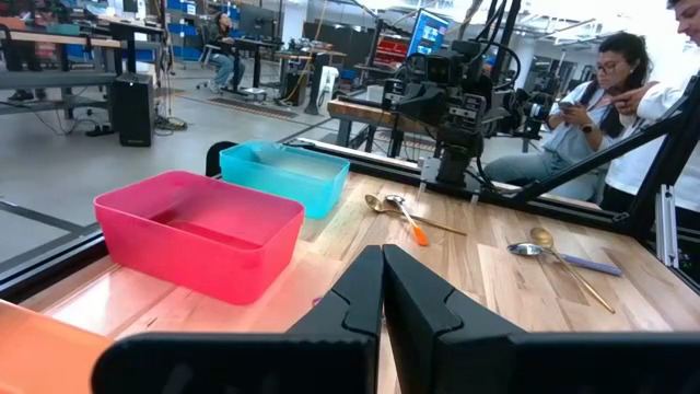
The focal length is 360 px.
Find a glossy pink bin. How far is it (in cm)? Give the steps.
Pixel: (198, 246)
Opposite edges: (96, 206), (289, 259)
Size in the image = sqrt((289 - 96)^2 + (259 - 206)^2) = 200 px
True size: about 19.3 cm
Depth = focal length * true size / size in the image = 360 * 19.3 / 200 = 34.7 cm
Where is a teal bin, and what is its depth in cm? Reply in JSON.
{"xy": [260, 171], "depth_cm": 53.1}
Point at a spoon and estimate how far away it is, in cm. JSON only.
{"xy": [543, 240], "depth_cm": 57.0}
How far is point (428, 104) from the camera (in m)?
0.545
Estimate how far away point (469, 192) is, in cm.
72.0
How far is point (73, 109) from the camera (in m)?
3.592
